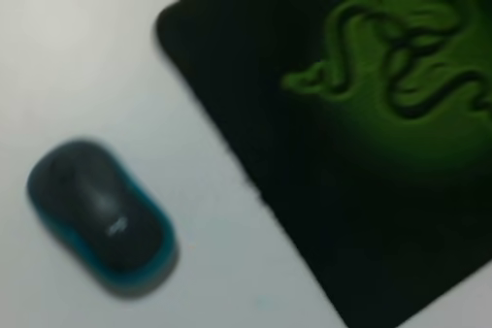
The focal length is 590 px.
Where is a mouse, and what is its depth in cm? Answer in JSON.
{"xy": [82, 193], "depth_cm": 33.0}
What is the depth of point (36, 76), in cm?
37.8
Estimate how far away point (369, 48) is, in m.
0.393
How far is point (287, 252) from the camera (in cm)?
37.1
